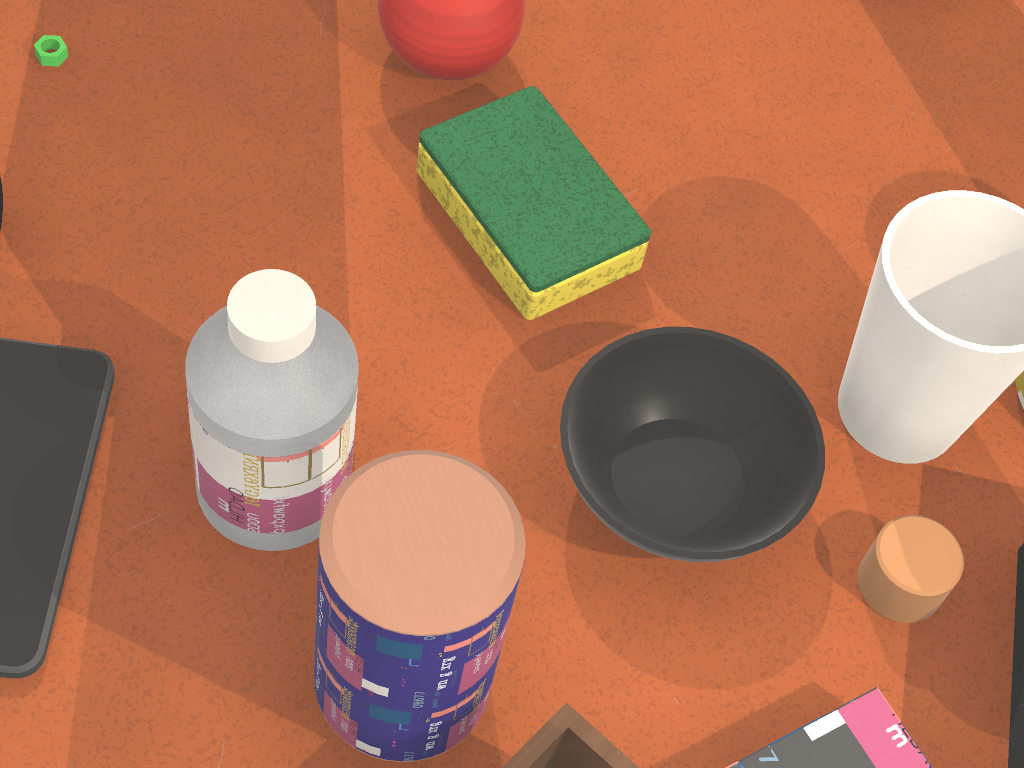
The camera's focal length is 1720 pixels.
**What's the depth to the cup seen at <958, 291> in cm? Digits only.**
71.0

**How far does the point at <161, 249> lie from the point of view of this shot in cm? Digits only.**
74.1

**What's the camera depth reading for the bottle seen at <271, 411> in cm? Digits only.**
59.4

**How much further away from here is the point at <593, 699> than the can seen at <413, 601> in cm? Digits only.**
12.0

**Tell me the distance between the camera and the nut seen at <48, 45>. [cm] Digits only.**
79.1

**If you measured straight from the nut seen at <48, 45> to the point at <914, 367> with a ruler, what would you get in cm? Digits only.**
41.8

